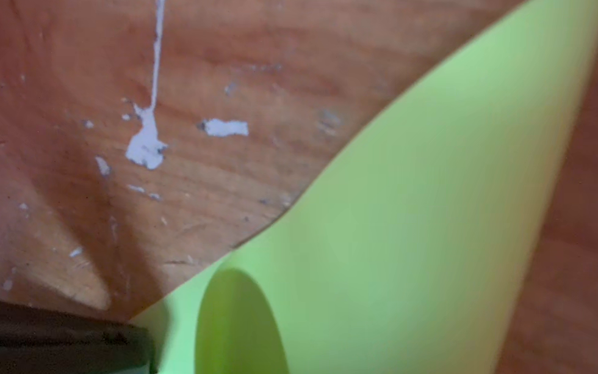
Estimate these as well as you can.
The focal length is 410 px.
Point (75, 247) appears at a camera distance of 0.101 metres.
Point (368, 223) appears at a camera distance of 0.081 metres.
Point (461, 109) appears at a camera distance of 0.076 metres.
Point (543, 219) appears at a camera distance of 0.077 metres.
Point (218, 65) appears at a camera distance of 0.086 metres.
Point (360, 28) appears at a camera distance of 0.080 metres.
